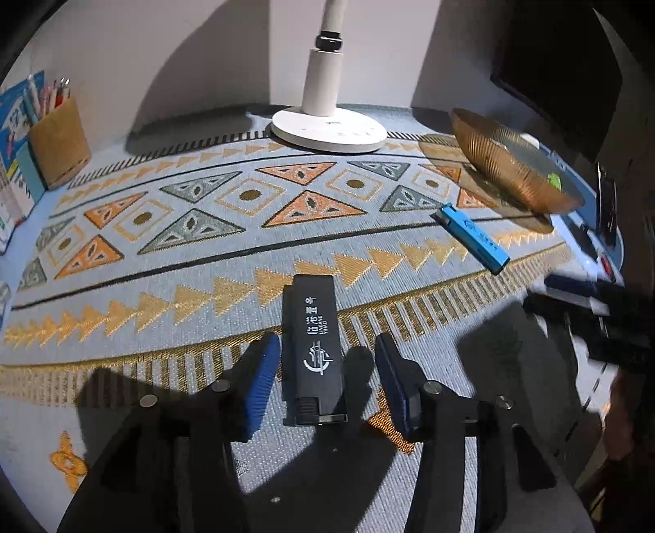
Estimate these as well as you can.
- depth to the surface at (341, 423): 10.6 centimeters.
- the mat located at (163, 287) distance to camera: 13.7 centimeters.
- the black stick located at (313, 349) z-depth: 11.6 centimeters.
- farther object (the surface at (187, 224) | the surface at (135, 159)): The surface at (135, 159).
